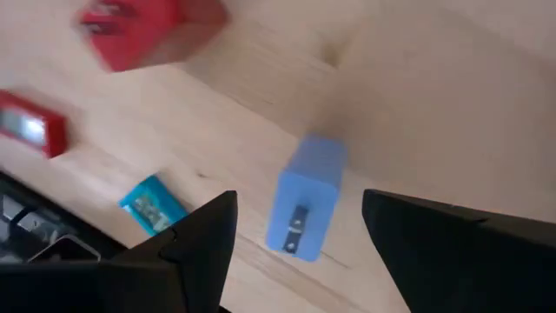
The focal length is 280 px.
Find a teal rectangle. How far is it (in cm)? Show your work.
Pixel: (153, 204)
Endpoints: (137, 222), (170, 192)
Apparent size = √((170 - 137)² + (222 - 192)²) = 45 px
Physical size ≈ 3.7 cm
Distance = focal length · physical size / apparent size = 280 · 3.7 / 45 = 23.0 cm
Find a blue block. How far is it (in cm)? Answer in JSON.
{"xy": [303, 209], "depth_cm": 12.7}
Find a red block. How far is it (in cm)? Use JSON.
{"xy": [142, 31], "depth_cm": 11.6}
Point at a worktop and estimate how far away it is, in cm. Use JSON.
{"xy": [417, 96], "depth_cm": 14.7}
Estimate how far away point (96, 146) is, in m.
0.23
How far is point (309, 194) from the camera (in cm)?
12.4
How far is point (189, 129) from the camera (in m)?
0.19
